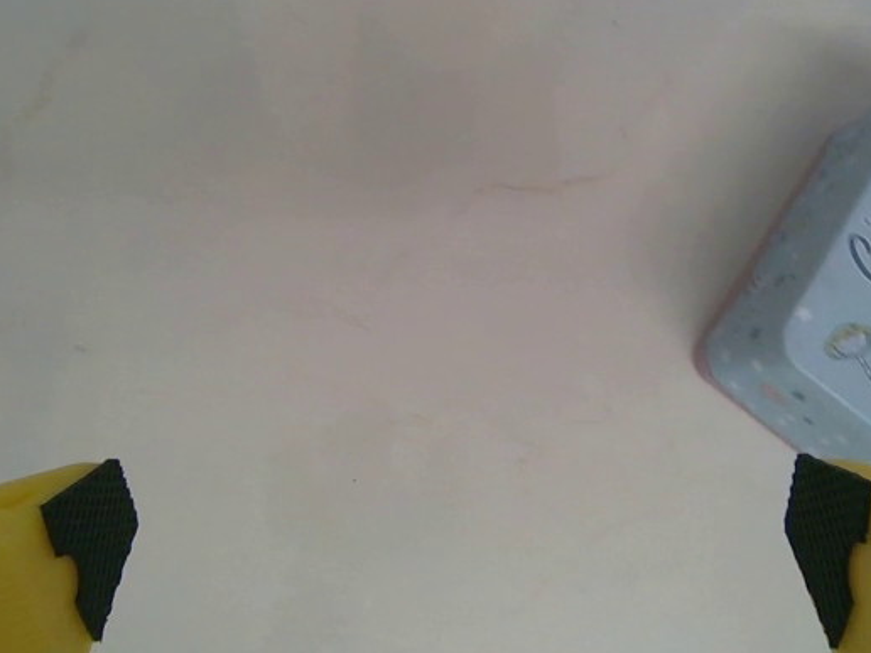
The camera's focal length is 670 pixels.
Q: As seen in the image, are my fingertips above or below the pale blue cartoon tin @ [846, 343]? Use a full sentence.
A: In the image, the fingertips are below the pale blue cartoon tin @ [846, 343].
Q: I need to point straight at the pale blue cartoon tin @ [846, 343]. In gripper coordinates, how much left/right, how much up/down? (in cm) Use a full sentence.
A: The gripper should go 14.9 cm to the right and 7.2 cm down.
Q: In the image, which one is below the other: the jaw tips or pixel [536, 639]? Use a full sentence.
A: Pixel [536, 639] appears below the jaw tips in the image.
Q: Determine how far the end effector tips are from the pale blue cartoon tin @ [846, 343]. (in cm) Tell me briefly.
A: I estimate 21.8 cm.
